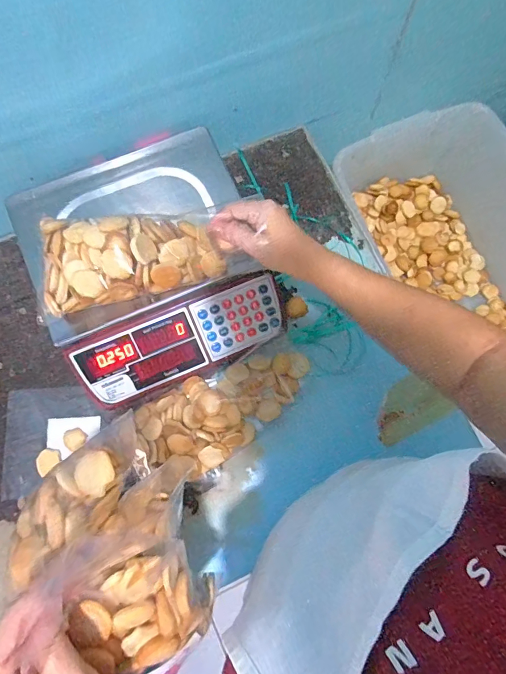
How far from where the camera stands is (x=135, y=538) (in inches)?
12.86

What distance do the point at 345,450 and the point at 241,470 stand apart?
0.150m

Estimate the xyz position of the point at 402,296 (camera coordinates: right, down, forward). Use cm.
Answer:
(15.1, -4.0, 41.0)

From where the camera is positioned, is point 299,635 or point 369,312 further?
point 369,312

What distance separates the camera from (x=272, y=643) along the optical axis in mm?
260

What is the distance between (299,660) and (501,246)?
89.6cm

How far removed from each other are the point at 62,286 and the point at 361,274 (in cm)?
34.1

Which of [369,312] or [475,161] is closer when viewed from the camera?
[369,312]

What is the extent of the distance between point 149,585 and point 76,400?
1.185ft

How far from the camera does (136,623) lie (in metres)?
0.297

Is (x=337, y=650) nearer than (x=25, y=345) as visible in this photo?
Yes

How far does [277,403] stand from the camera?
0.584 m

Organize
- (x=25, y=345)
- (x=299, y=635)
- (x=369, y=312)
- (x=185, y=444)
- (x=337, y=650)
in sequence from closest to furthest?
(x=337, y=650), (x=299, y=635), (x=369, y=312), (x=185, y=444), (x=25, y=345)

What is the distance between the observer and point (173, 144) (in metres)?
0.584

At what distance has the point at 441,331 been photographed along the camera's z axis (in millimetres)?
384

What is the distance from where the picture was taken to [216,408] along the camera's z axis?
56.9 centimetres

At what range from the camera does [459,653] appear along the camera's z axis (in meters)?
0.196

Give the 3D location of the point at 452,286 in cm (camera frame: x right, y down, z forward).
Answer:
(43.3, -11.0, 88.2)

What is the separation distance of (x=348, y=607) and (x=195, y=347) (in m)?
0.378

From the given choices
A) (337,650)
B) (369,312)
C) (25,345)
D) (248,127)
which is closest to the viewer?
(337,650)

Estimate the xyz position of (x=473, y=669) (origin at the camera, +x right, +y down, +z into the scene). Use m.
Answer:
(0.103, 0.156, 0.190)

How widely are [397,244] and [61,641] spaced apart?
866mm

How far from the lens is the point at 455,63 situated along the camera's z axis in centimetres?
74.5
